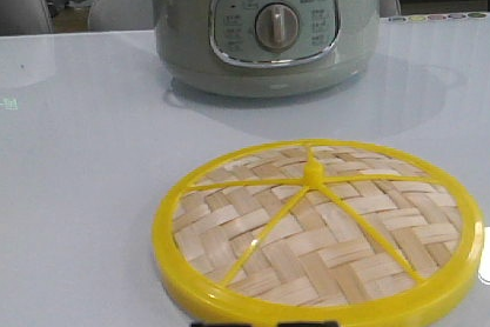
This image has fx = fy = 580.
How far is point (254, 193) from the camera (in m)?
0.392
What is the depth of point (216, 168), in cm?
44.9
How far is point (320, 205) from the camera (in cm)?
36.9
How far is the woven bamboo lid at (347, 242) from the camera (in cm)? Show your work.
Real size ≈ 20.8 cm
Edge pixels: (153, 235), (480, 248)
Size in the image = √((480 - 153)² + (248 - 235)²) = 327 px
Distance = focal length · real size / size in the image = 580 · 20.8 / 327 = 36.9 cm
